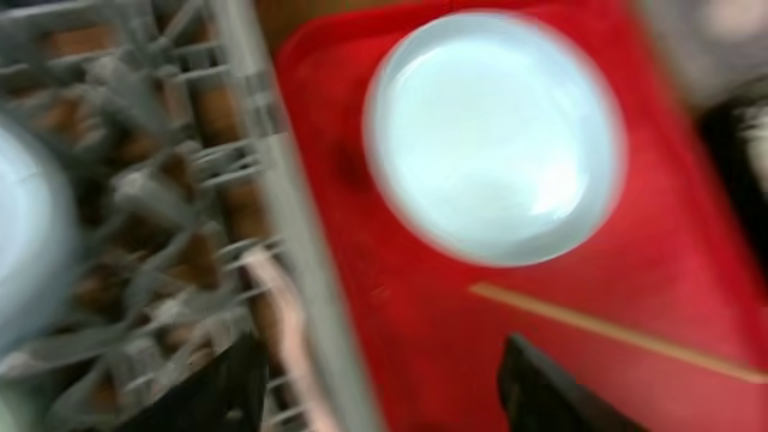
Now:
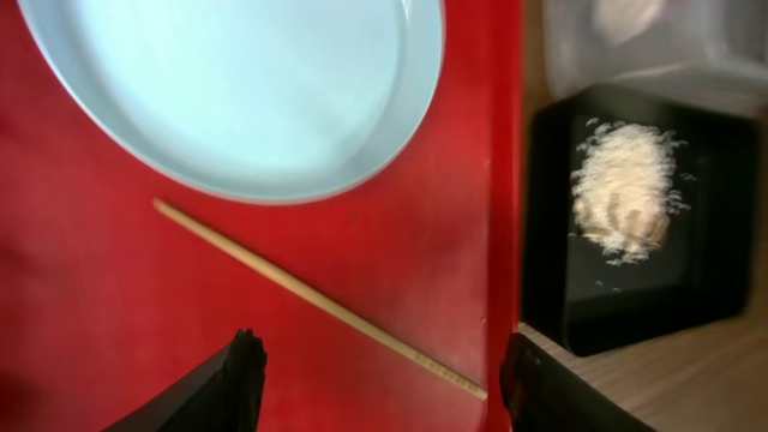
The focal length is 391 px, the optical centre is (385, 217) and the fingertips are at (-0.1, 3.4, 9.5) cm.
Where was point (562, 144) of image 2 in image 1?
[731, 141]
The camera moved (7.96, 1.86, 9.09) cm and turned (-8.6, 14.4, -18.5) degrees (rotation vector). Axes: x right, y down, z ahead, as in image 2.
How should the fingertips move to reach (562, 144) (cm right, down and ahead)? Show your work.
Match in image 1: (731, 141)
Lens distortion: too large to triangulate
Depth by eye ≈ 25.6 cm
Right of the camera = (x - centre x) * depth / focal length = (562 - 385) * 25.6 / 391 = 11.6 cm
Down from the camera = (y - centre y) * depth / focal length = (144 - 217) * 25.6 / 391 = -4.8 cm
Offset = (right, down, depth) - fingertips = (11.6, -4.8, 25.6) - (-0.1, 3.4, 9.5) = (11.7, -8.2, 16.1) cm
Between the fingers? no
